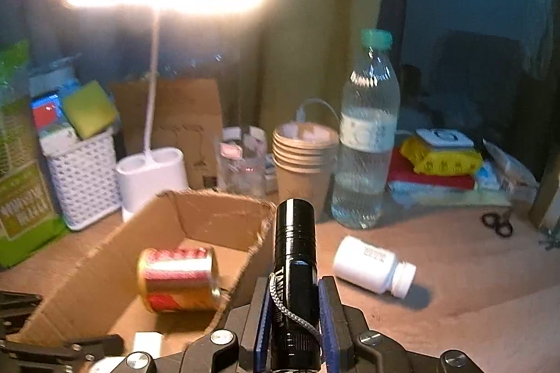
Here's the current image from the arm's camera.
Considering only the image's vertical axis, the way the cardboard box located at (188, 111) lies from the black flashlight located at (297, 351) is up.
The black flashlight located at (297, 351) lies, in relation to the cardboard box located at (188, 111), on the right side of it in the image.
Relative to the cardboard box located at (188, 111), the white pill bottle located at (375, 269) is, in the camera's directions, 8 inches to the right, 7 inches down and 3 inches back.
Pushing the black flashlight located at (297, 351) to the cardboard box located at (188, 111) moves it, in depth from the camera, farther
